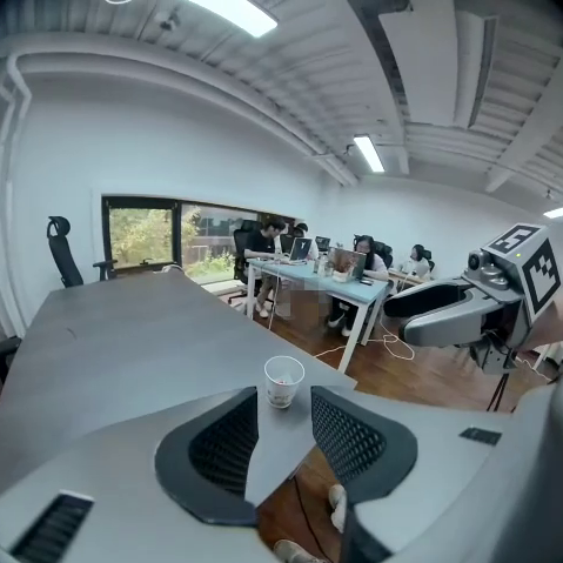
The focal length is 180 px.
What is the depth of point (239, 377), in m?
0.376
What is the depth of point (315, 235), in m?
4.506
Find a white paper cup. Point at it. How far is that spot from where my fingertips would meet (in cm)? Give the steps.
Where the fingertips would meet: pixel (297, 379), depth ≈ 11.0 cm
White paper cup: pixel (283, 373), depth ≈ 34.9 cm
Forward = object depth - fingertip depth = 34.9 - 11.0 = 23.9 cm
Right of the fingertips ≈ -1.2 cm
Down from the fingertips ≈ 10.2 cm
Distance = sqrt(forward^2 + right^2 + down^2) = sqrt(23.9^2 + (-1.2)^2 + 10.2^2) = 26.0 cm
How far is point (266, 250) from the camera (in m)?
2.051
